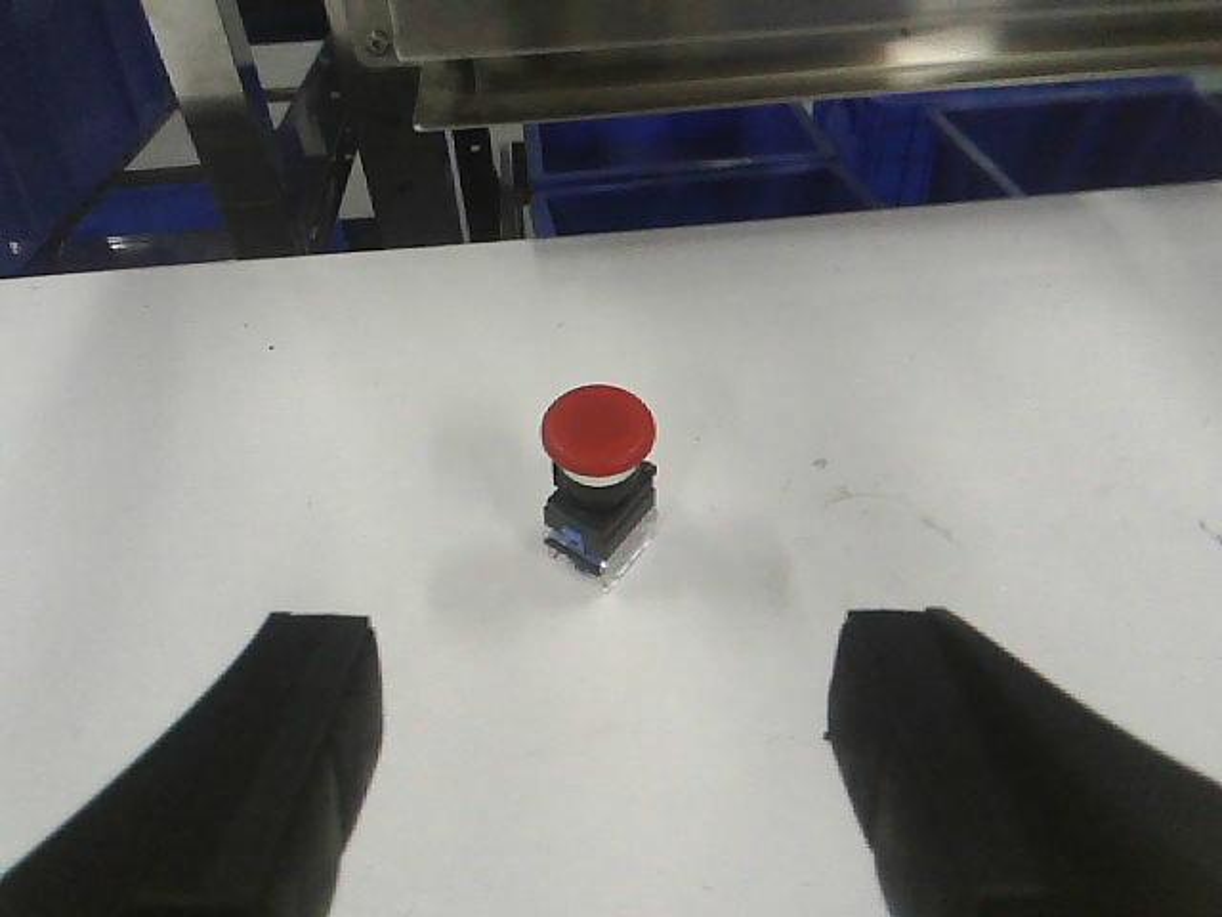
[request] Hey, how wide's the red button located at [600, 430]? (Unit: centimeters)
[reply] 3.7 centimeters.
